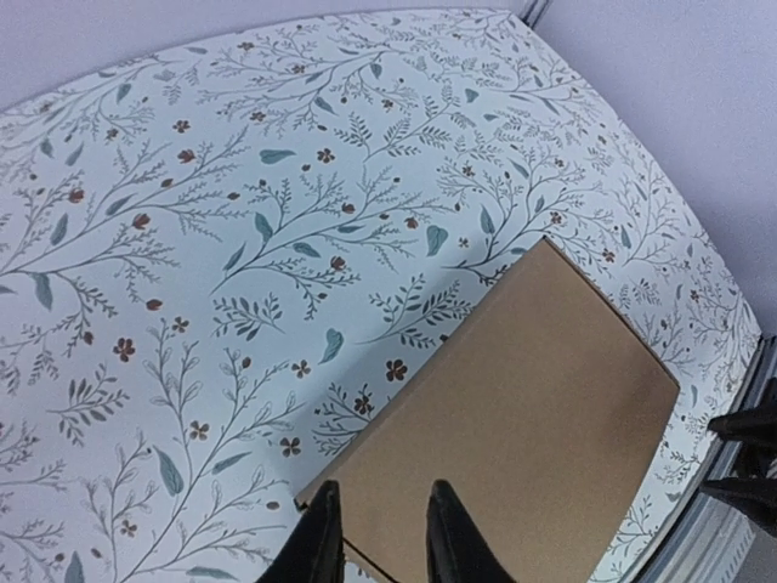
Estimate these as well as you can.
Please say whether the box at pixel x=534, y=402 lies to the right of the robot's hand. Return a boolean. True
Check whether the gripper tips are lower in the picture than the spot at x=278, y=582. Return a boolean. False
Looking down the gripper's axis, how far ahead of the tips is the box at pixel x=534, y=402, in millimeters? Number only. 131
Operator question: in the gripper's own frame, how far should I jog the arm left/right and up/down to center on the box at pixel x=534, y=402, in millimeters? right: 95, then down: 85
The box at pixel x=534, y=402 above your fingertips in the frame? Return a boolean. True
